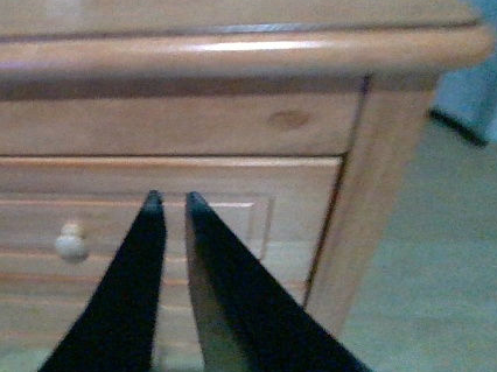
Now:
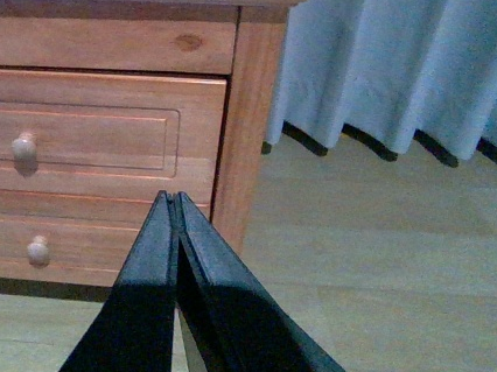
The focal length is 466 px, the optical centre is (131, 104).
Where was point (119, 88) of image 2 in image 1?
[191, 174]
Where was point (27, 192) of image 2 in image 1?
[77, 278]
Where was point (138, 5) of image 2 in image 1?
[217, 78]
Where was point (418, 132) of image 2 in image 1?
out of view
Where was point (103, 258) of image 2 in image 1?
[176, 332]
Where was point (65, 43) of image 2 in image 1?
[115, 128]
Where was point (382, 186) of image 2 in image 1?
[473, 180]
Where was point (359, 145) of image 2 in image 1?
[439, 128]
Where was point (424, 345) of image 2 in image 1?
out of view
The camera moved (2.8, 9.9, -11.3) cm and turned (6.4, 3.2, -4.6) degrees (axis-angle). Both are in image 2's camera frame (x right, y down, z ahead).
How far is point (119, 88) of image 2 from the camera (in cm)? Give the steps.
In image 1: (191, 174)
Lens distortion: small
With the camera's turn undone = (191, 174) rotated by (-6.4, -3.2, 4.6) degrees = (158, 231)
Shift in y = 231 - 88 = 143 px
Pixels from centre = 231 - 104 = 127 px
Depth = (focal length * move down - pixels from centre * move ahead) / shift = (466 * 9.9 - 127 * (-11.3)) / 143 = (4613.4 - (-1435.1)) / 143 = 6048.5 / 143 = 42.3 cm
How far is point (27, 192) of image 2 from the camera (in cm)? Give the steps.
In image 1: (77, 278)
Lens distortion: small
With the camera's turn undone = (77, 278) rotated by (-6.4, -3.2, 4.6) degrees = (30, 336)
Shift in y = 336 - 192 = 144 px
Pixels from centre = 336 - 104 = 232 px
Depth = (focal length * move down - pixels from centre * move ahead) / shift = (466 * 9.9 - 232 * (-11.3)) / 144 = (4613.4 - (-2621.6)) / 144 = 7235 / 144 = 50.2 cm
